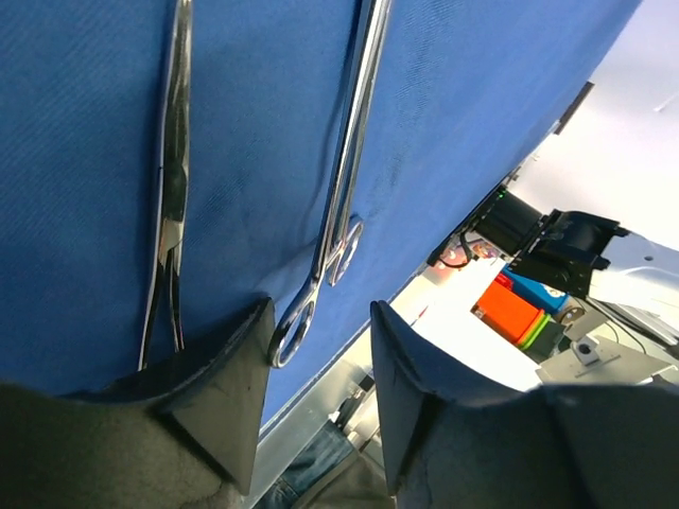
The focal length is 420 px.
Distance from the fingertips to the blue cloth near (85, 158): 10.3 cm.
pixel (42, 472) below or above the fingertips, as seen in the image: Below.
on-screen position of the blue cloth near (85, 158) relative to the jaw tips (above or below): Above.
